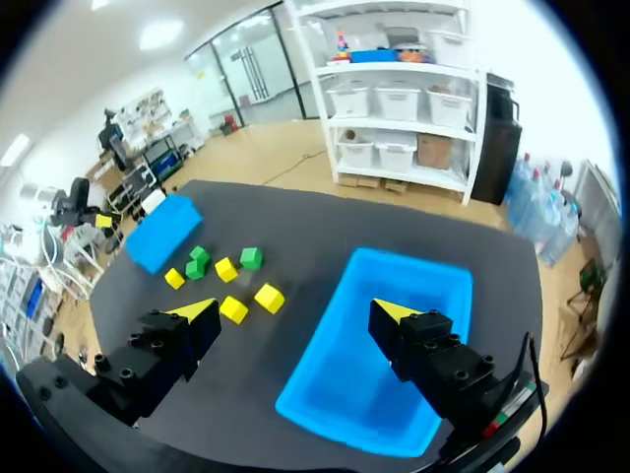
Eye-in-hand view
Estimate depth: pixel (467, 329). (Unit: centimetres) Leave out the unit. 15.3
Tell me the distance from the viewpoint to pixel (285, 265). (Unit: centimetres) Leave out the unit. 37.5
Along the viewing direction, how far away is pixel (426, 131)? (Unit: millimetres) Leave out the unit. 1030
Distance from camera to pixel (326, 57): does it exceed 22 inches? yes
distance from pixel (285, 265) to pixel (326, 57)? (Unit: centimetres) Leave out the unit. 172.5
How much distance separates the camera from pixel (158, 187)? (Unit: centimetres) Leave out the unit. 271.5
